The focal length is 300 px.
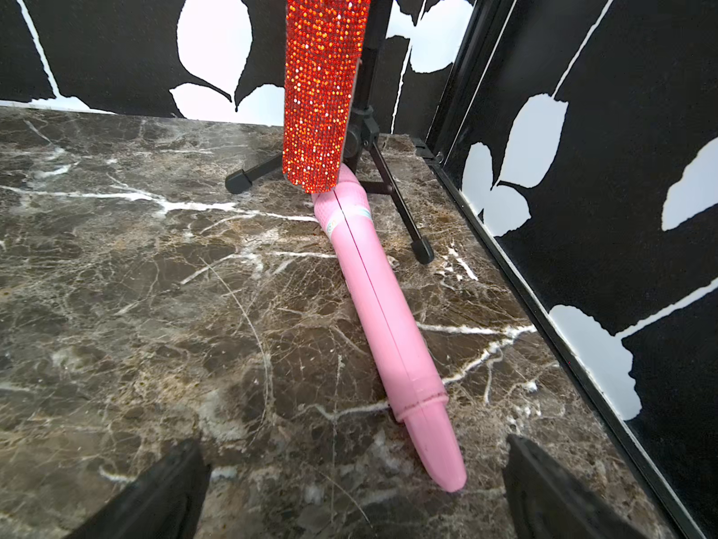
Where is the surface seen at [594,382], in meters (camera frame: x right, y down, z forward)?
(0.222, 0.100, 0.289)

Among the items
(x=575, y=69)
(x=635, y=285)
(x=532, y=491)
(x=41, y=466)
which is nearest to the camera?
(x=532, y=491)

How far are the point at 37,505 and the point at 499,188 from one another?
452mm

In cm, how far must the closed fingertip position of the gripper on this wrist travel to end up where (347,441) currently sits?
8.1

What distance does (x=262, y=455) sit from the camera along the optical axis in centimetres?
15.3

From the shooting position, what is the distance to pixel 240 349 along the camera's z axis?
0.186m

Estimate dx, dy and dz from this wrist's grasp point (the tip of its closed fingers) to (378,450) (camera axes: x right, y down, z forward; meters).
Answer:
(0.013, 0.041, 0.073)

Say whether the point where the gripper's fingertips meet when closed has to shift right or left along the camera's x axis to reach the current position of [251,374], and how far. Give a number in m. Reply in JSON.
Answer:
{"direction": "left", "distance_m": 0.063}

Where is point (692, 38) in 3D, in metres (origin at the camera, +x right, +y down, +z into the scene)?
(0.232, -0.150, 0.221)

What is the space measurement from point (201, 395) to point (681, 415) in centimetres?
34.2

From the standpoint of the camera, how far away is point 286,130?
7.11 inches

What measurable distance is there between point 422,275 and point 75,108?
415 mm

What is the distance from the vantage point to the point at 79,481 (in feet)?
0.430

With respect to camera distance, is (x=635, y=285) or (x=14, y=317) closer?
(x=14, y=317)

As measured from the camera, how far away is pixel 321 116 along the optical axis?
0.168 m

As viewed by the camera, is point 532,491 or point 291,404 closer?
point 532,491

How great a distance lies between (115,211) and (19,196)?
6.7 cm

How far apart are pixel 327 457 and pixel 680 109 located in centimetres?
32.8

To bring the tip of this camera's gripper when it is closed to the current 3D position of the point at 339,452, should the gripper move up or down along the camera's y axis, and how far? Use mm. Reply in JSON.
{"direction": "down", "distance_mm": 40}

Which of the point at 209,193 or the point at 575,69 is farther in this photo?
the point at 575,69

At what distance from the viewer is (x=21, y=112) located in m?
0.286

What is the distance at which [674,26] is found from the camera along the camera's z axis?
0.230 meters

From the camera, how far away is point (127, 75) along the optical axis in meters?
0.328

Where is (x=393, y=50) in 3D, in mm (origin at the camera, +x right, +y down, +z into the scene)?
(42, -252, 381)

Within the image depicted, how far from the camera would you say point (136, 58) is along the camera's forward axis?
320mm

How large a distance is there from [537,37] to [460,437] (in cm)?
37.9

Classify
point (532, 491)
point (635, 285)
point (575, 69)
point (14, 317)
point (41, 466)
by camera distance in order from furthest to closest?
1. point (575, 69)
2. point (635, 285)
3. point (14, 317)
4. point (41, 466)
5. point (532, 491)
